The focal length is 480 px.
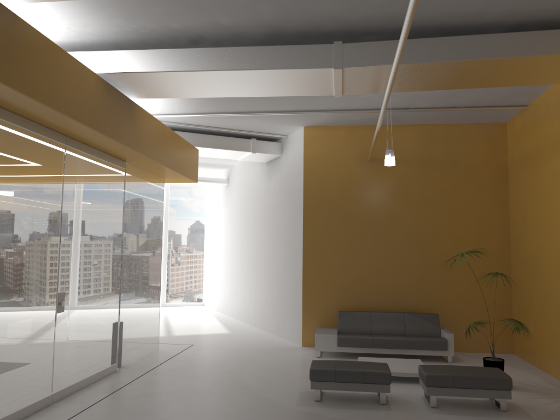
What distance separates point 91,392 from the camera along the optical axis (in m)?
6.32

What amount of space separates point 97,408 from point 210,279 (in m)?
10.8

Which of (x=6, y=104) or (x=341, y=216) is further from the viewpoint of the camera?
(x=341, y=216)

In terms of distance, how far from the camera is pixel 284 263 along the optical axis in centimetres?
1075

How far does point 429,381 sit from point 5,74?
18.3 feet

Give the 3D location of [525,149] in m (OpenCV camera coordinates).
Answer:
(4.37, -1.08, 8.63)

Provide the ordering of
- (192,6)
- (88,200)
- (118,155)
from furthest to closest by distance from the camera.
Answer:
(118,155), (88,200), (192,6)

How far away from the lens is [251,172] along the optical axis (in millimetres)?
13056

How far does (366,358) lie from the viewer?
795cm

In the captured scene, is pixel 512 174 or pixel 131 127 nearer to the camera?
pixel 131 127

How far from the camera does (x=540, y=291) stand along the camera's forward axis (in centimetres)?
800

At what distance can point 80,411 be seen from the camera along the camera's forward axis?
18.3ft

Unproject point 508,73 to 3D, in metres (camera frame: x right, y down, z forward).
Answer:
(2.78, -1.66, 5.91)

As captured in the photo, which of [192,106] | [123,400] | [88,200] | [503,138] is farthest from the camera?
[503,138]

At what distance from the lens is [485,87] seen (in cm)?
639

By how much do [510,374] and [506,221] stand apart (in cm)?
308

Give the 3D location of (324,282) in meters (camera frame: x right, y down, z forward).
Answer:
(0.89, 1.46, 9.79)

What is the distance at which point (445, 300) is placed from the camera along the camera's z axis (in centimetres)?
946

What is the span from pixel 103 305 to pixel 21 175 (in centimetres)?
255

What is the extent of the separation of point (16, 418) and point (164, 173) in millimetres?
4728

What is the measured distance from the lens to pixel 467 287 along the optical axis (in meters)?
9.43

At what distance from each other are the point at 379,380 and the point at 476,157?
5527mm

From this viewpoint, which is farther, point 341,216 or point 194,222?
point 194,222
